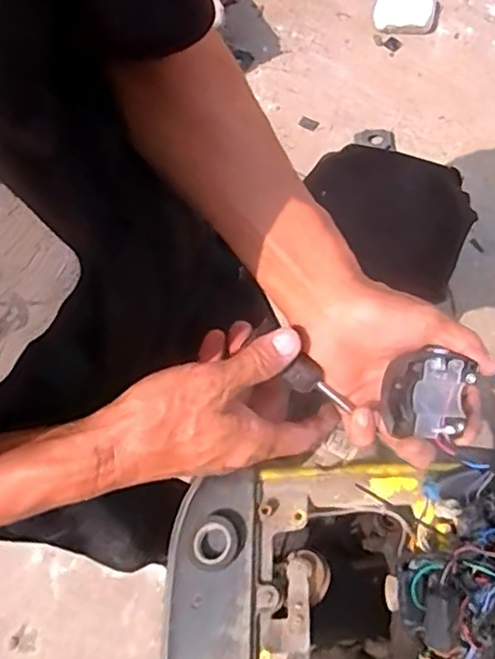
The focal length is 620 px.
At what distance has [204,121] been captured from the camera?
1.298 feet

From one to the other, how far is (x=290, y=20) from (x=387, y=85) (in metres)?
0.37

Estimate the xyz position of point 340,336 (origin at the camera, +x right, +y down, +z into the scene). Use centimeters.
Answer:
(6.3, 0.3, 40.9)

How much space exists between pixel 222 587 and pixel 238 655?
0.208ft

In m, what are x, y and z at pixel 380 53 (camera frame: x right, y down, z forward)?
(0.368, -0.774, 1.608)

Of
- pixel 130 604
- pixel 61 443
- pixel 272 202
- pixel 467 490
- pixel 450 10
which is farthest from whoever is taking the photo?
pixel 450 10

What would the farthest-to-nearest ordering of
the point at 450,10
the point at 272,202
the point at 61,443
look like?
the point at 450,10, the point at 272,202, the point at 61,443

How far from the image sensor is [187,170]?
411mm

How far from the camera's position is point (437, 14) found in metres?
1.58

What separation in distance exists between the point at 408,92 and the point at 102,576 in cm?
132.1

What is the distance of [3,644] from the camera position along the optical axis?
1.27 metres

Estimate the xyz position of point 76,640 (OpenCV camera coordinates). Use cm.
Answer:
(-29.3, 54.4, 126.5)

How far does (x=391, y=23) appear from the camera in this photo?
5.265 feet

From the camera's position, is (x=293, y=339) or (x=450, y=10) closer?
(x=293, y=339)

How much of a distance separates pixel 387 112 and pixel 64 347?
53.17 inches

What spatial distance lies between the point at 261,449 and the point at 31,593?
1.08m

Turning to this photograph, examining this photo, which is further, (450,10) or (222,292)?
(450,10)

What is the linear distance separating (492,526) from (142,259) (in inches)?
15.02

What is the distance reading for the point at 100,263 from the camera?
16.29 inches

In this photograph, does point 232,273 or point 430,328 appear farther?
point 232,273

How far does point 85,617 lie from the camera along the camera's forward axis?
1.28 meters

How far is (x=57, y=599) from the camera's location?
1294mm

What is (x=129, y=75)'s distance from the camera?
38.8cm
